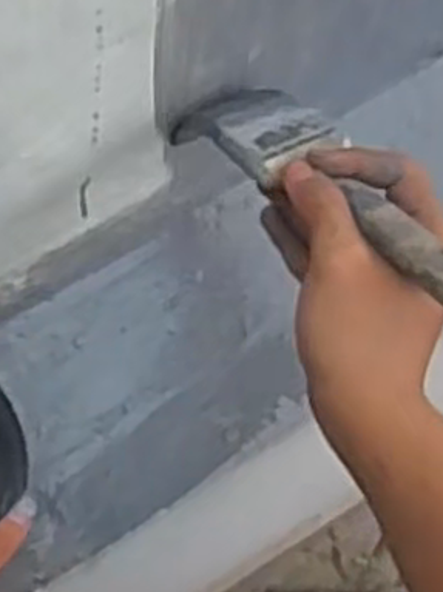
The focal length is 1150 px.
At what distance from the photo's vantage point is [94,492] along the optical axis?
0.703 meters

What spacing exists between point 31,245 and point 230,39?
0.165 meters

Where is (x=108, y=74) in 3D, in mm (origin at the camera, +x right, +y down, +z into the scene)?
(-52, -101, 538)

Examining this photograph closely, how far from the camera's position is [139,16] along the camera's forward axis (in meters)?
0.514

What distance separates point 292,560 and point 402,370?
1016 mm

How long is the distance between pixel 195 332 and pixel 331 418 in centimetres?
23.0

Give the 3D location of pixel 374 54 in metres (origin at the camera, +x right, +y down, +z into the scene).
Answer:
(0.092, -0.145, 0.713)

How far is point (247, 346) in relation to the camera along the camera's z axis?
737mm

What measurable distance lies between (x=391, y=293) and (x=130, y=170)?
199 mm

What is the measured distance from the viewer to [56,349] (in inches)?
28.07

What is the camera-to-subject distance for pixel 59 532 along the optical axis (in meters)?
0.693

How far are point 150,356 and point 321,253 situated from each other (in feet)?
0.794

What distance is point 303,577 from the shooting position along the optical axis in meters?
1.465

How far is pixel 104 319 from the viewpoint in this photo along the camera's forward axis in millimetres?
720

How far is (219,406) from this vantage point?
724mm

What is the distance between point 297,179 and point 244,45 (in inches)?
3.87

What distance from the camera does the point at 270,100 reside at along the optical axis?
23.57 inches

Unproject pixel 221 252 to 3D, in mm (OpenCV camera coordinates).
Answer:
(0, -28, 739)
